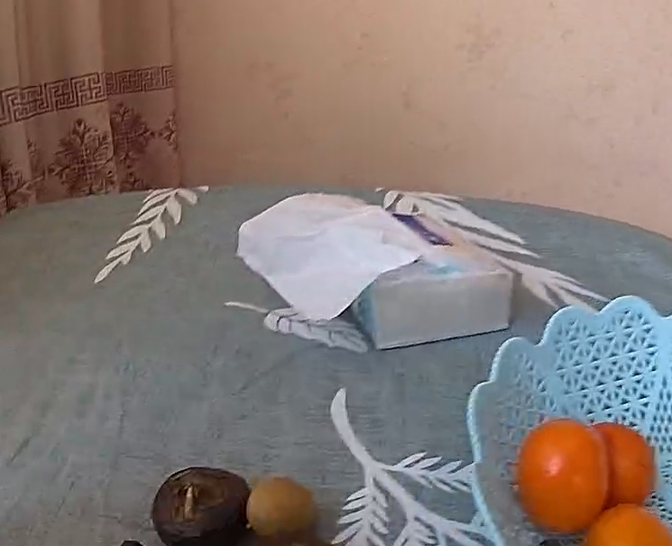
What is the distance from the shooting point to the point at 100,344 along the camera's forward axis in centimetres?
33.2

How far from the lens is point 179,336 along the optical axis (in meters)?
0.338

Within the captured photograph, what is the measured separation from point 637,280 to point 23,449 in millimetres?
449

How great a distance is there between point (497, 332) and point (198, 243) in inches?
10.24

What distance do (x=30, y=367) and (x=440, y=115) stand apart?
949 millimetres

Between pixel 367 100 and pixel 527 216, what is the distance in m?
0.684

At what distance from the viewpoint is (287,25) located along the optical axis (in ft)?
3.490

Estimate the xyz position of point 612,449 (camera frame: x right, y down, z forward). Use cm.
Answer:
(10.7, 6.3, 18.8)

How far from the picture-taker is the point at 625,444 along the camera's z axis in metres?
0.188

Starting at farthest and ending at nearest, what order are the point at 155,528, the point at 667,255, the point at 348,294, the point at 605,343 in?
the point at 667,255, the point at 348,294, the point at 605,343, the point at 155,528

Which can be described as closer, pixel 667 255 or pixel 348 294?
pixel 348 294

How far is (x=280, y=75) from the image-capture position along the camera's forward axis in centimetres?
110.5

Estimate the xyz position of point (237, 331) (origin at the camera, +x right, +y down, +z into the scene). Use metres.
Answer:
(-0.061, 0.035, 0.339)

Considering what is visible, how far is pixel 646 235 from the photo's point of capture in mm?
466

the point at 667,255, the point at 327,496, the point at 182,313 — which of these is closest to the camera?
the point at 327,496

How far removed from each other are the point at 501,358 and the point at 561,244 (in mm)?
273

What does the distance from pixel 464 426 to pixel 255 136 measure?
100.0cm

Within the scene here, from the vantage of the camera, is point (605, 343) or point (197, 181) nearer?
point (605, 343)

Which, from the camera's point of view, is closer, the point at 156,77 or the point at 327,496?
the point at 327,496

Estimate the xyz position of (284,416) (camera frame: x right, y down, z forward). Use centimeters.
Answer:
(-2.5, 7.0, 26.6)

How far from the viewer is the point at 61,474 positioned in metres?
0.229

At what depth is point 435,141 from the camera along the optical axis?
3.625 feet

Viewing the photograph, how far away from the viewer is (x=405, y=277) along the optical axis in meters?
0.309
